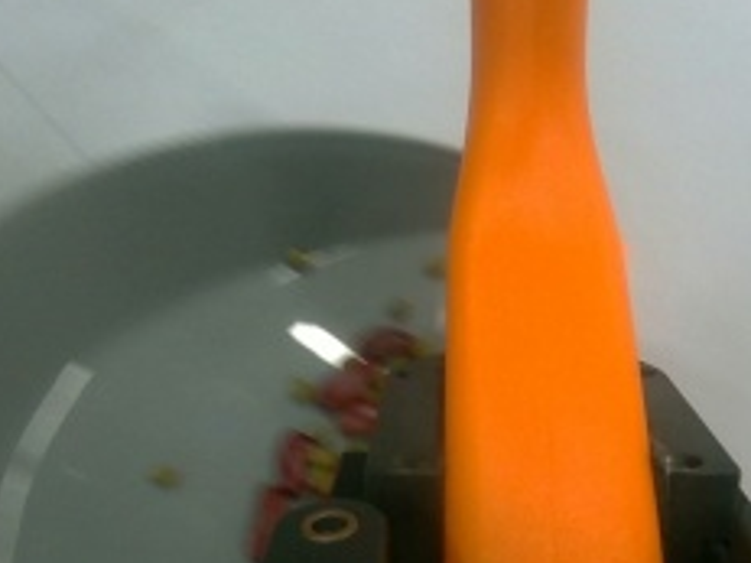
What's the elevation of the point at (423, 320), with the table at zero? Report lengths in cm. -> It's 0.0 centimetres up.
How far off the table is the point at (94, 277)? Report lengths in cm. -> It's 2.1 centimetres up.
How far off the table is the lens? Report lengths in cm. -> The camera is at 14.8 centimetres.
